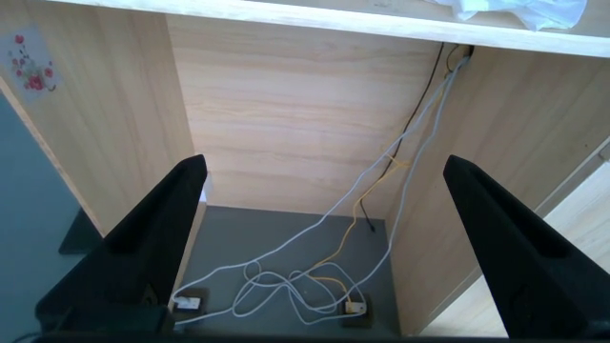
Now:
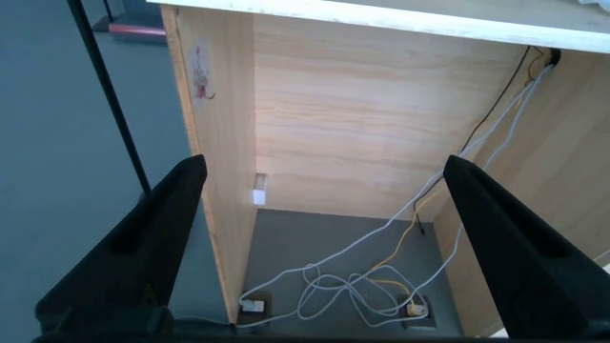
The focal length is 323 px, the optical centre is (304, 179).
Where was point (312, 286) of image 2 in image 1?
[250, 283]
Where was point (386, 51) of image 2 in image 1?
[302, 44]
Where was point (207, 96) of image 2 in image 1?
[48, 87]
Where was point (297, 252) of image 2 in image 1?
[240, 249]
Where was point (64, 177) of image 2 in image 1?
[16, 174]
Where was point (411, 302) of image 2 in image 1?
[347, 299]
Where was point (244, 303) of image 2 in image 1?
[178, 300]
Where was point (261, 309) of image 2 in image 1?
[196, 306]
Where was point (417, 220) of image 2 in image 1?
[365, 217]
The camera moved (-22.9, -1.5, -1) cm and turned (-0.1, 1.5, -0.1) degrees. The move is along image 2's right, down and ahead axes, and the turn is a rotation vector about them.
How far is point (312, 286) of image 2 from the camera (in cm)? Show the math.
Same point in image 1: (250, 283)
Lens distortion: small
Without the rotation = (250, 283) rotated by (0.1, -1.5, 0.1) degrees = (241, 283)
Disparity in x = 241 - 312 = -71 px
Pixels from centre = 241 - 304 = -63 px
Depth = (focal length * move right - pixels from centre * move ahead) / disparity = (323 * (-22.9) - (-63) * (-1)) / (-71) = (-7396.7 - 63) / (-71) = -7459.7 / (-71) = 105.1 cm
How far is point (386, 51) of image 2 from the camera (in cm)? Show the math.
Same point in image 1: (302, 44)
Lens distortion: small
Without the rotation = (302, 44) rotated by (0.1, -1.5, 0.1) degrees = (294, 43)
Disparity in x = 294 - 386 = -92 px
Pixels from centre = 294 - 304 = -10 px
Depth = (focal length * move right - pixels from centre * move ahead) / disparity = (323 * (-22.9) - (-10) * (-1)) / (-92) = (-7396.7 - 10) / (-92) = -7406.7 / (-92) = 80.5 cm
